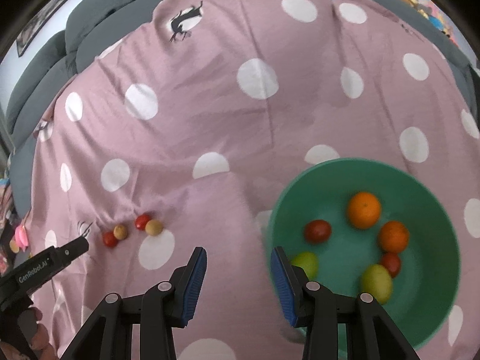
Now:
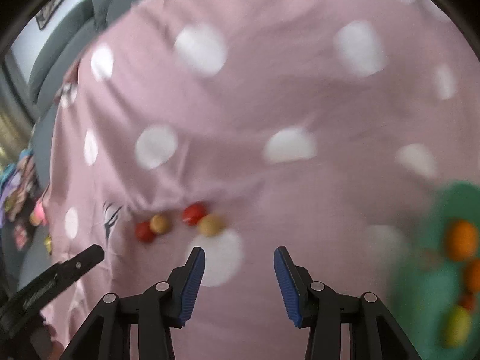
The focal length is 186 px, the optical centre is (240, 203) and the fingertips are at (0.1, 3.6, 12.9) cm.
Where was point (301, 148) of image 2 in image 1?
[218, 166]
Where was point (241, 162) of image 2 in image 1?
[174, 181]
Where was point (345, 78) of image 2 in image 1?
[246, 106]
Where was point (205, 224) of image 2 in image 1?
[149, 227]
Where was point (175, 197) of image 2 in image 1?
[129, 211]
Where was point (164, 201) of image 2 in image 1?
[122, 215]
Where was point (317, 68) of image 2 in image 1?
[224, 102]
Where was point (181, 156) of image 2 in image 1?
[133, 180]
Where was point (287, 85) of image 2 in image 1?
[203, 119]
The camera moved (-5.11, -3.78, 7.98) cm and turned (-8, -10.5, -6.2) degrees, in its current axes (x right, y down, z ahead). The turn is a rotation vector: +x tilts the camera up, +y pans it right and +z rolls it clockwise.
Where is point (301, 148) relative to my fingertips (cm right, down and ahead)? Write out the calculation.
Match in image 1: (218, 166)
Lens distortion: too large to triangulate
Depth ≈ 23.2 cm
Right of the camera ≈ 8.2 cm
Down from the camera ≈ -7.2 cm
Offset = (right, down, depth) - fingertips = (8.2, -7.2, 23.2) - (0.1, 3.6, 12.9) = (8.1, -10.8, 10.3) cm
Is that point where the fingertips would close? no
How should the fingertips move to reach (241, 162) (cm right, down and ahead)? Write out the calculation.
Match in image 1: (174, 181)
Lens distortion: too large to triangulate
Depth ≈ 23.2 cm
Right of the camera = (x - centre x) * depth / focal length = (241 - 240) * 23.2 / 186 = 0.1 cm
Down from the camera = (y - centre y) * depth / focal length = (162 - 203) * 23.2 / 186 = -5.1 cm
Offset = (right, down, depth) - fingertips = (0.1, -5.1, 23.2) - (0.1, 3.6, 12.9) = (0.0, -8.7, 10.3) cm
Is that point where the fingertips would close? no
